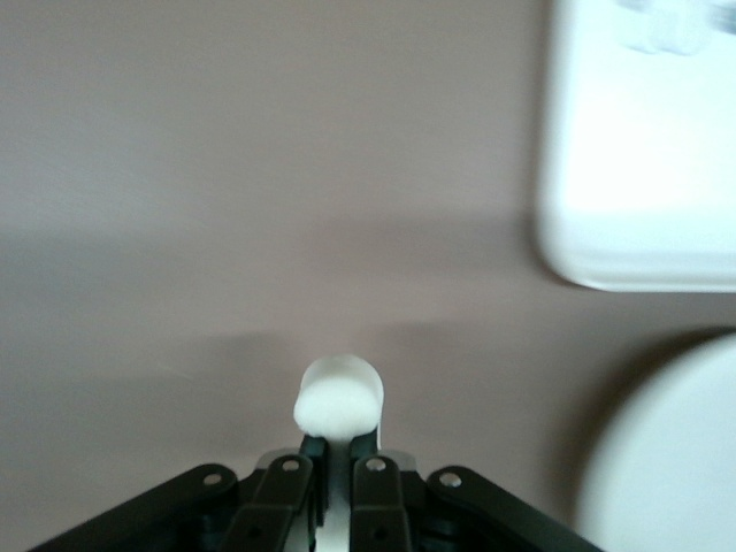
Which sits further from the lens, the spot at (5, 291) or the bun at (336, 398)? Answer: spot at (5, 291)
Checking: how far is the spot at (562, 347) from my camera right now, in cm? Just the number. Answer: 24.5
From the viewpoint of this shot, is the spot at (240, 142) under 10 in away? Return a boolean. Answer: true
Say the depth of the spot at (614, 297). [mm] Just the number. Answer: 245
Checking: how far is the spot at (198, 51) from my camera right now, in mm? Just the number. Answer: 201
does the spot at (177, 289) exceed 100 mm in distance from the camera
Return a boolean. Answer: true
